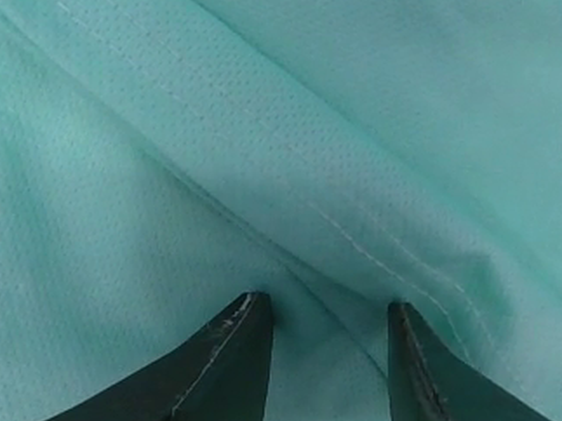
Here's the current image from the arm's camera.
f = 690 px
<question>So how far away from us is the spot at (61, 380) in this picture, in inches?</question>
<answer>I'd say 6.1 inches.</answer>
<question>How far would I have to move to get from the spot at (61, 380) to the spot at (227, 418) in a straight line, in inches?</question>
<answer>It comes to 2.6 inches.</answer>
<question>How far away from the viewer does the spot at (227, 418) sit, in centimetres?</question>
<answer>The spot at (227, 418) sits about 10.3 centimetres away.</answer>
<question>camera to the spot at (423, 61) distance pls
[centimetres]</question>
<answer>Roughly 14.7 centimetres from the viewpoint.</answer>
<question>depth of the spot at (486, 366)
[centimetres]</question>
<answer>About 16.0 centimetres.</answer>
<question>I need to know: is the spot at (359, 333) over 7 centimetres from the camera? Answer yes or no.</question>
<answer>Yes</answer>
